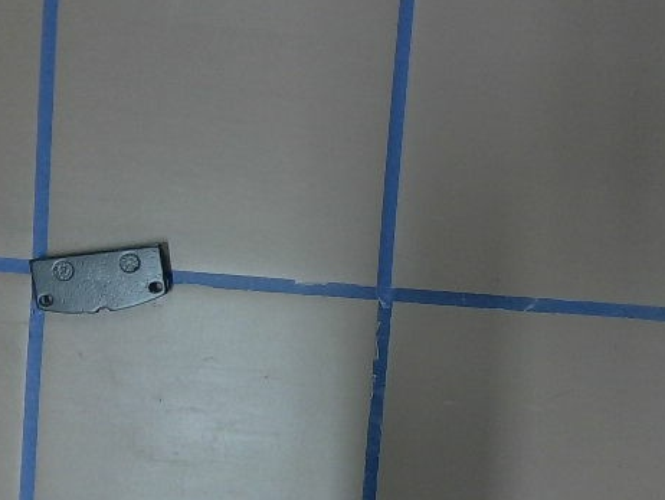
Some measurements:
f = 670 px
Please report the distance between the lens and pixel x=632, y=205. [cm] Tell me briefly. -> I'd say 46.4 cm.
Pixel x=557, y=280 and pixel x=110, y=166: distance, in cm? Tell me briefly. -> Roughly 32.1 cm in a straight line.
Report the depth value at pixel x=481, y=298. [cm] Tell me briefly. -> Pixel x=481, y=298 sits about 46.6 cm away.
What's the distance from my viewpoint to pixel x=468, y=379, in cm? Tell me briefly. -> Estimated at 46.6 cm.
